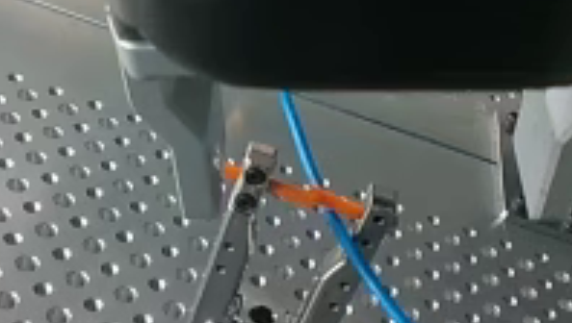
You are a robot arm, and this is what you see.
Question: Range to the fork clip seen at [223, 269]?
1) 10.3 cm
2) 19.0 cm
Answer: 2

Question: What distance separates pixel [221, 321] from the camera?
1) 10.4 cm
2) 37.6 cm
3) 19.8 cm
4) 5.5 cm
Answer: 3

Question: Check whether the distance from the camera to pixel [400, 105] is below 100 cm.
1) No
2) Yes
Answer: 2

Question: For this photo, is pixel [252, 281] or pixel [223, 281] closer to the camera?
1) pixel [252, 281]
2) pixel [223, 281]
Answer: 2

